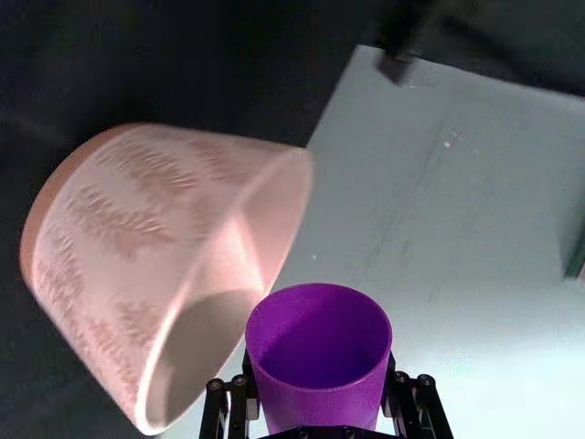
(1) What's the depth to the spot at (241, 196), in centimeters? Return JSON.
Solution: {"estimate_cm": 11.2}
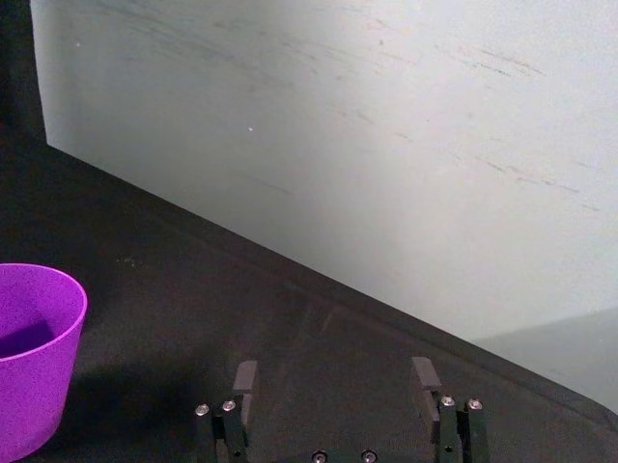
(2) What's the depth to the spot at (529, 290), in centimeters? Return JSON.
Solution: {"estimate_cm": 66.1}
